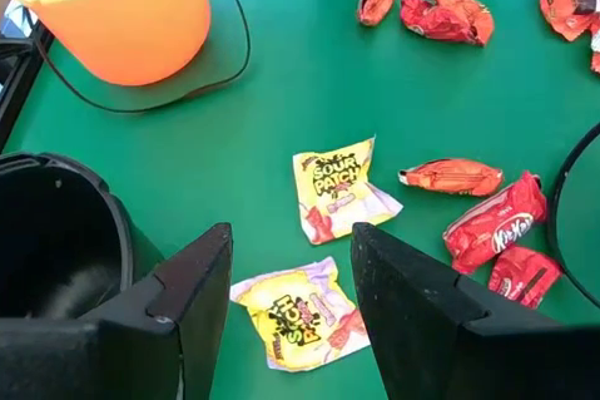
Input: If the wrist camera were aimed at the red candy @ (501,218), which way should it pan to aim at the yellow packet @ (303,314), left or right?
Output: left
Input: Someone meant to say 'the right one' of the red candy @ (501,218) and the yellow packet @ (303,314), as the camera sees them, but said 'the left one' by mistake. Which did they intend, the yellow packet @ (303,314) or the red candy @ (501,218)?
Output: the red candy
